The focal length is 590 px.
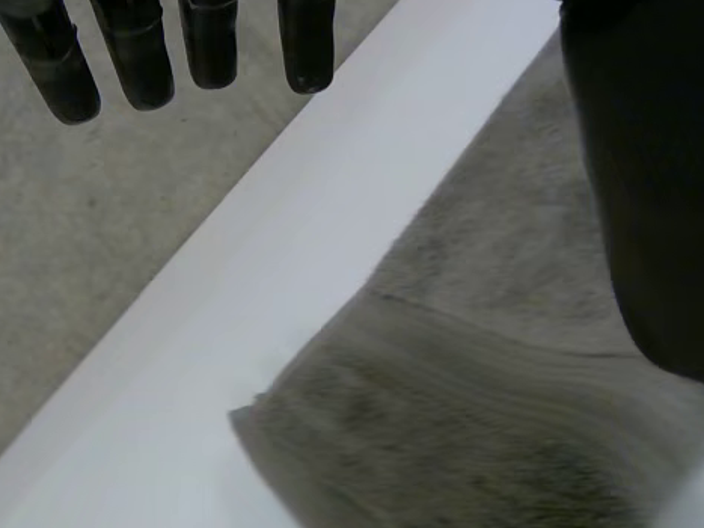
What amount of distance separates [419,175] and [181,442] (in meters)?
0.230

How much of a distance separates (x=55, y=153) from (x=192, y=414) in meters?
0.336

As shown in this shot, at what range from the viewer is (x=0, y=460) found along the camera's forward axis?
0.558 m

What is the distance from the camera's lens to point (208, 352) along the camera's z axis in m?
0.416

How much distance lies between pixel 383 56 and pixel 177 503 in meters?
0.478

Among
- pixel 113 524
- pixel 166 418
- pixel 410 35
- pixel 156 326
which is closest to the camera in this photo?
pixel 113 524

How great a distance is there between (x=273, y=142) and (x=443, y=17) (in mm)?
228

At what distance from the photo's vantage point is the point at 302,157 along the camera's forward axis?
57.5cm

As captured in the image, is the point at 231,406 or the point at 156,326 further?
the point at 156,326

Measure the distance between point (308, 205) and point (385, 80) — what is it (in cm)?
16.7

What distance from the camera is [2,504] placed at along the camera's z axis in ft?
1.545

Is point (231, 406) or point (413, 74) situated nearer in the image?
point (231, 406)

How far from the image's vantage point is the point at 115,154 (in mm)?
591

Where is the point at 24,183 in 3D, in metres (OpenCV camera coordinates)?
(-0.314, -0.078, 0.551)

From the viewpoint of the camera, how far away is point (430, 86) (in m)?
0.491

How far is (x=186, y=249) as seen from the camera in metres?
0.618

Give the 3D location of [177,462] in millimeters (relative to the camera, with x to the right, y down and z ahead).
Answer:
(-103, 117, 342)

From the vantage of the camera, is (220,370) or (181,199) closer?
(220,370)

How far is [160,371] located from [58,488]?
0.108 metres

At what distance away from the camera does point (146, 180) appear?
24.07 inches

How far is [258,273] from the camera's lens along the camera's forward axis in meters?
0.455

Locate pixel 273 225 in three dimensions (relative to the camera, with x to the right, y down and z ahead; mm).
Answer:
(-67, -33, 505)

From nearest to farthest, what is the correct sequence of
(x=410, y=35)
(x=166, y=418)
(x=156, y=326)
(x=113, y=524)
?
(x=113, y=524) → (x=166, y=418) → (x=156, y=326) → (x=410, y=35)
